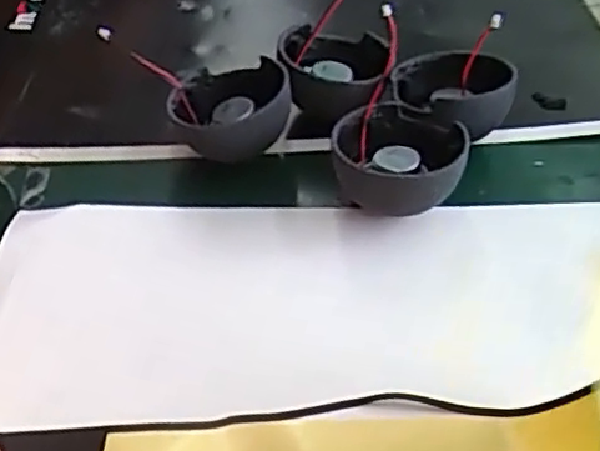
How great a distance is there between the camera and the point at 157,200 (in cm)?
38.8

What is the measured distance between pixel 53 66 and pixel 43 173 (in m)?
0.110

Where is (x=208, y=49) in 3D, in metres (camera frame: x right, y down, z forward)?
(-0.056, -0.109, 0.504)

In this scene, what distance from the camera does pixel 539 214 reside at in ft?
1.257

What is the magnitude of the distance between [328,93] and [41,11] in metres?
0.243

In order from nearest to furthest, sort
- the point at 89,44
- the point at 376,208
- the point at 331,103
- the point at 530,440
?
the point at 530,440, the point at 376,208, the point at 331,103, the point at 89,44

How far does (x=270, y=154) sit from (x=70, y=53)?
16.5 centimetres

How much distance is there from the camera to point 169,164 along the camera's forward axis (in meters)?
0.419

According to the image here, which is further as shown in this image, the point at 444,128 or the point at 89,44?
the point at 89,44

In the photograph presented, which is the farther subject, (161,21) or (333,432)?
(161,21)

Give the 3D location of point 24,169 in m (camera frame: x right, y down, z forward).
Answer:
(-0.141, -0.029, 0.416)

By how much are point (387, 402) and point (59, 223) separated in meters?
0.180

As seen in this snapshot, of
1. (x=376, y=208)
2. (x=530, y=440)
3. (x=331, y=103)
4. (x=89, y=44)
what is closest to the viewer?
(x=530, y=440)

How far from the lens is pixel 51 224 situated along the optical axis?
381 millimetres

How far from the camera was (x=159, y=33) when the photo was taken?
52.0cm

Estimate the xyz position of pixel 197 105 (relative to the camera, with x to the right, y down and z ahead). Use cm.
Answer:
(-5.3, -6.2, 42.0)

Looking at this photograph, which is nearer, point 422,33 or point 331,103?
point 331,103

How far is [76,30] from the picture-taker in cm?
52.8

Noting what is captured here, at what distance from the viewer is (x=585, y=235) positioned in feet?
1.234

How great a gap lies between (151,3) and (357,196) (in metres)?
0.269

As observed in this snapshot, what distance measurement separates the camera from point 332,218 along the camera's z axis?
383 mm

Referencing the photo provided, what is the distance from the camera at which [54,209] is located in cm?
38.7

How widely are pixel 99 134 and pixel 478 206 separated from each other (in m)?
0.200
